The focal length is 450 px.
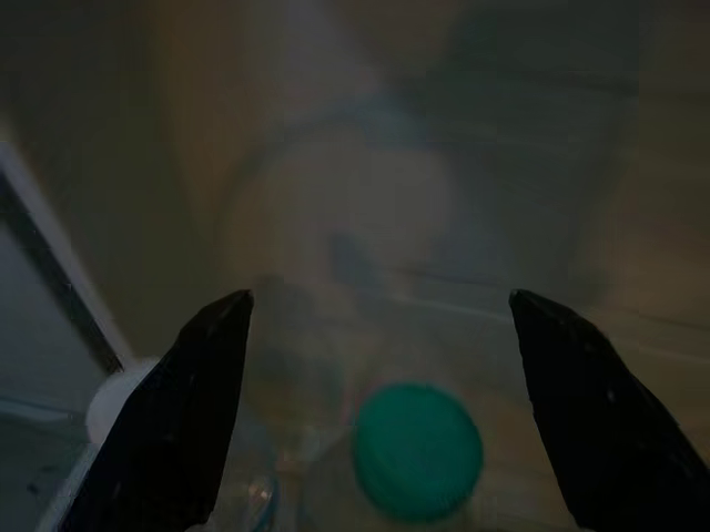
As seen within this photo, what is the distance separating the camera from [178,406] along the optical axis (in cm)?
6.9

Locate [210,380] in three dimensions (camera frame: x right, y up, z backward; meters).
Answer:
(-0.026, -0.020, -0.080)

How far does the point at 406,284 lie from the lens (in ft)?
0.676

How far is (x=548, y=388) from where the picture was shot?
0.089m

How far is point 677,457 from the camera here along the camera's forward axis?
6.2 centimetres

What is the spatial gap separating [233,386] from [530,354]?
0.063 meters

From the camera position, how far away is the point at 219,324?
8.6 centimetres

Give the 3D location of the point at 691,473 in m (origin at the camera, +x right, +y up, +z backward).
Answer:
(0.045, -0.028, -0.061)

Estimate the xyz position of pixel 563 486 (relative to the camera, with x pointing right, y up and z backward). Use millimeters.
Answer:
(37, -40, -82)

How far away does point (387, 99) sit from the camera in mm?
160

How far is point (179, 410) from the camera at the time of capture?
0.068m

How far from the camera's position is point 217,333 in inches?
3.34

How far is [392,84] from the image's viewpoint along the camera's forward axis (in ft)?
0.511
